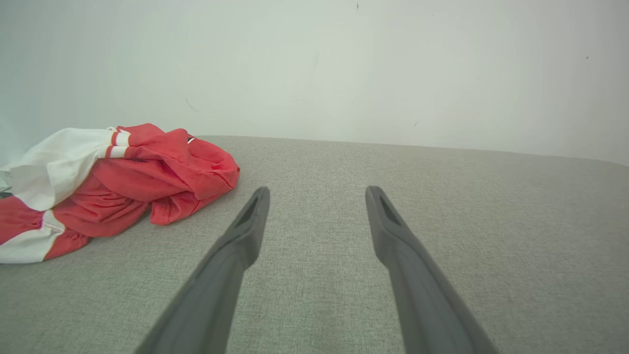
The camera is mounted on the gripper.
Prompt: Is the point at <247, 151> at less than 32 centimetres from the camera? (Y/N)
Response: N

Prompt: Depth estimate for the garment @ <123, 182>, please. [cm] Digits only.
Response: 22.2

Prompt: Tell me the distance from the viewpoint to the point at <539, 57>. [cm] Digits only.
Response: 53.3

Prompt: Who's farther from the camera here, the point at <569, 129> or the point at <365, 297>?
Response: point at <569, 129>

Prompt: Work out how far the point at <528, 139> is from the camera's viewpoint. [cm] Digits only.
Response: 63.3

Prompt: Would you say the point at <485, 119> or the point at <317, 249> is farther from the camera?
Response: point at <485, 119>

